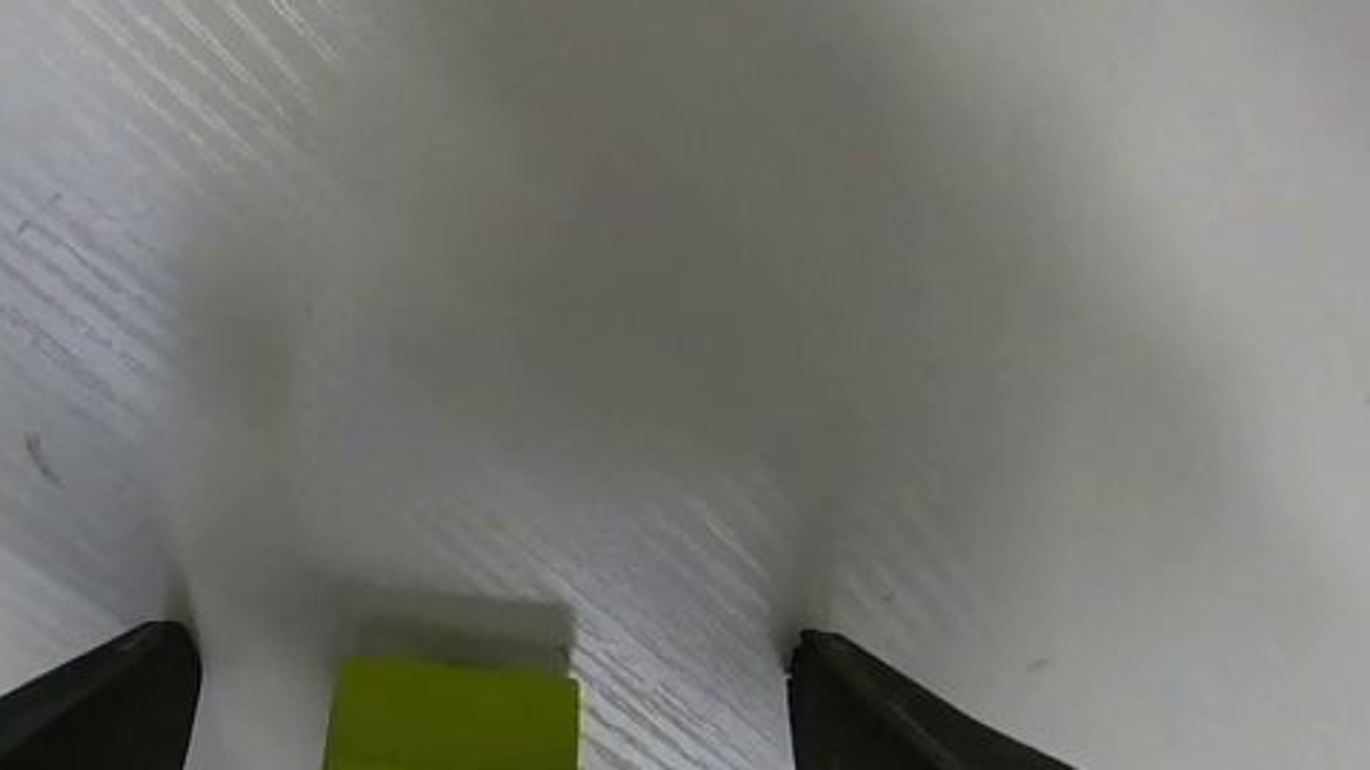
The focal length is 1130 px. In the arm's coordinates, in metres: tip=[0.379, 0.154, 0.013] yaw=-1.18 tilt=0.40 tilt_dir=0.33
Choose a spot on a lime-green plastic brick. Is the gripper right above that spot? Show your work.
Lime-green plastic brick: at (450, 759)
Spot straight below the gripper: (478, 654)
Offset right in the image ≈ -0.003 m
Offset up in the image ≈ -0.004 m
Image right, in the arm's axes = (cos(yaw), sin(yaw)) = (cos(-1.18), sin(-1.18)) = (0.381, -0.925)
Image up, in the arm's axes = (-sin(yaw), cos(yaw)) = (0.925, 0.381)
Move = offset right · image right + offset up · image up = -0.003 · (0.381, -0.925) + (-0.004) · (0.925, 0.381) = (-0.005, 0.001) m
New position = tip + move = (0.379, 0.154) + (-0.005, 0.001) = (0.374, 0.155) m
Distance to move = √((-0.005)² + 0.001²) = 0.005 m
Lined up (within 0.02 m)? 0.005 < 0.02, so yes
